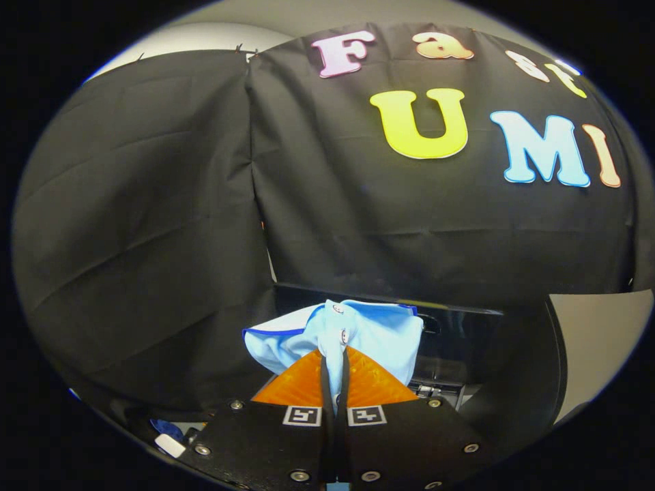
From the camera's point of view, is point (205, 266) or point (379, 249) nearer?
point (205, 266)

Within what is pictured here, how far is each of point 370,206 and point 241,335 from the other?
28.89 inches

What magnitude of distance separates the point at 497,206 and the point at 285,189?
2.431ft

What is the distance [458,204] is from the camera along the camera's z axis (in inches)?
25.19

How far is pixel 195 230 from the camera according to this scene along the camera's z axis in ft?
2.140

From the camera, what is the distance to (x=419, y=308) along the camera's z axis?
10.34 inches

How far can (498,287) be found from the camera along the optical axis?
0.648 m

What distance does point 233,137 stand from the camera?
2.268 ft

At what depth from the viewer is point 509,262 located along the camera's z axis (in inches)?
23.74

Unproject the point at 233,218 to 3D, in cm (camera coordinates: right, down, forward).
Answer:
(-33.0, -11.0, 73.3)

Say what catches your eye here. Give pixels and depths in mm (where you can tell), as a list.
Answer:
- booth wall (170, 239): 596 mm
- light-blue garment (374, 330)

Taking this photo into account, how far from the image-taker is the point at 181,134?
0.559 meters

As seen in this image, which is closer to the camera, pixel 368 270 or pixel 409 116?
pixel 409 116

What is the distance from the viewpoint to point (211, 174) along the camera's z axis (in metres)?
0.668

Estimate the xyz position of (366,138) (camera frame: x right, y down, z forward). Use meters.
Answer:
(0.127, -0.422, 0.672)

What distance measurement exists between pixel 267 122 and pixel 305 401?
909 millimetres

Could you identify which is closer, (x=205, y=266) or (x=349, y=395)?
(x=349, y=395)

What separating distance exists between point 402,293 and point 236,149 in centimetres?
89.2
